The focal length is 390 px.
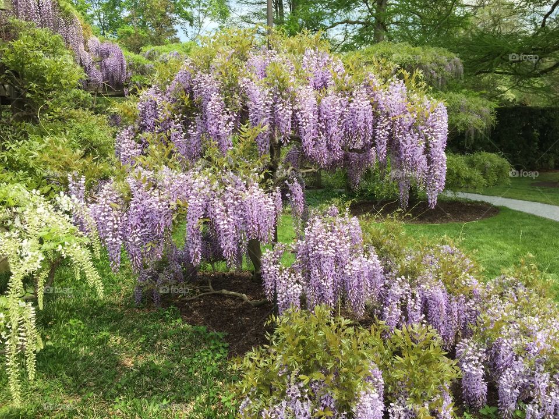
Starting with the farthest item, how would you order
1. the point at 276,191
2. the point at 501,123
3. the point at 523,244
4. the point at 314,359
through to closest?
the point at 501,123
the point at 523,244
the point at 276,191
the point at 314,359

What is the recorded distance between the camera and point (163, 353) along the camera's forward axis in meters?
4.07

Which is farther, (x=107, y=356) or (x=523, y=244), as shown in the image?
(x=523, y=244)

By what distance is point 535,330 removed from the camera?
331 cm

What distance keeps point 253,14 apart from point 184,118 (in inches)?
693

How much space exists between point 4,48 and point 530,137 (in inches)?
731

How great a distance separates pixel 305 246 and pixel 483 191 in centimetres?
1213

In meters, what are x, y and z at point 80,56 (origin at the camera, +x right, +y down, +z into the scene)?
(-4.69, -3.62, 9.26)

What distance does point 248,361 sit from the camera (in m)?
2.82

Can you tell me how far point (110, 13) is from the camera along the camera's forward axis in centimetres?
2311

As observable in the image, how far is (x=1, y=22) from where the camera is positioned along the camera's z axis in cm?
655

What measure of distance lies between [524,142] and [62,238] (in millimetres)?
18802

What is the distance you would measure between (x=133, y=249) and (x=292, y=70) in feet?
7.52

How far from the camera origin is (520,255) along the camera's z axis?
22.4 ft

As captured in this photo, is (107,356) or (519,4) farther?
(519,4)

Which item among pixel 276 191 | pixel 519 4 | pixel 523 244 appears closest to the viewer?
pixel 276 191

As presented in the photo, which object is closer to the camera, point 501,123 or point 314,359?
point 314,359

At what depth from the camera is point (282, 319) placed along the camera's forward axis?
3.08 m

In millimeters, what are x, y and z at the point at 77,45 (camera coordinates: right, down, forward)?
(-4589, -3731, 8898)

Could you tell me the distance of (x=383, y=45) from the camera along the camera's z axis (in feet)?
33.3

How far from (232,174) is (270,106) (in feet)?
2.43

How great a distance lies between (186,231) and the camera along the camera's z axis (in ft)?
11.4

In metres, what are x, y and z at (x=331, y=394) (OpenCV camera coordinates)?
(0.33, 1.17, 2.49)
